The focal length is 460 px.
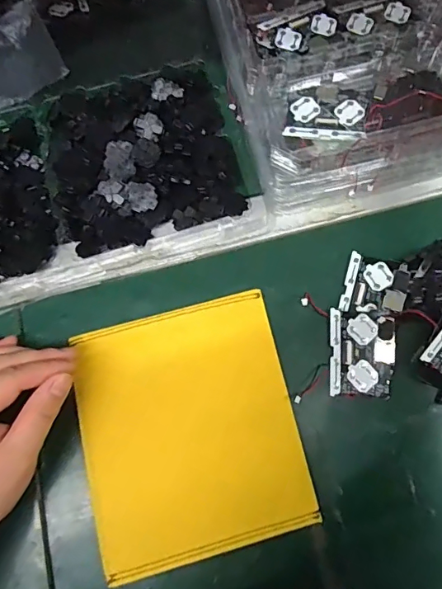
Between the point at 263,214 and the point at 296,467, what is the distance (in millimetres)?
196

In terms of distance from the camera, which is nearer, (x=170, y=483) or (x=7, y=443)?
(x=7, y=443)

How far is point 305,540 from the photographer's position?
0.335 meters

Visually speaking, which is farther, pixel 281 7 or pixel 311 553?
pixel 281 7

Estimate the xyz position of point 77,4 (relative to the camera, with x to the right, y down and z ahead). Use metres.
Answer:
(-0.136, -0.279, 0.436)

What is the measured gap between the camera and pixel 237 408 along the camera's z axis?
0.353 m

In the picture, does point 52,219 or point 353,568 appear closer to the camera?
point 353,568

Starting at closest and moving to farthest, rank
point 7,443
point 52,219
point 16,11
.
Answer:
point 7,443 → point 52,219 → point 16,11

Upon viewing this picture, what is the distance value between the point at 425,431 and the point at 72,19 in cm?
47.7

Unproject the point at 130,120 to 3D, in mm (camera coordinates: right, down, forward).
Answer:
(-73, -145, 381)

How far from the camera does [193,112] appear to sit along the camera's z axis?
385 millimetres

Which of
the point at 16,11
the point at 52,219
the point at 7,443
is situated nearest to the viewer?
the point at 7,443

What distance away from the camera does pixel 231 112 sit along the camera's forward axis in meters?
0.394

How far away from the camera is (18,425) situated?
1.052ft

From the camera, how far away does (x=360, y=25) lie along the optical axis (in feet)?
1.175

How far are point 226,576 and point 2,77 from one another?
0.444m

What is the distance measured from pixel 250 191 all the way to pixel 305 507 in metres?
0.242

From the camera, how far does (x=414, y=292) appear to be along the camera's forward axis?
1.139 ft

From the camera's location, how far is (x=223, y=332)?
364 millimetres

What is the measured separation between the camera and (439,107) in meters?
0.329

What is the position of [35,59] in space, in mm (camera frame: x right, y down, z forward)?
(-167, -215, 423)

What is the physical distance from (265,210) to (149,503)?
0.771 feet

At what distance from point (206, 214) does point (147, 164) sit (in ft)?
0.203
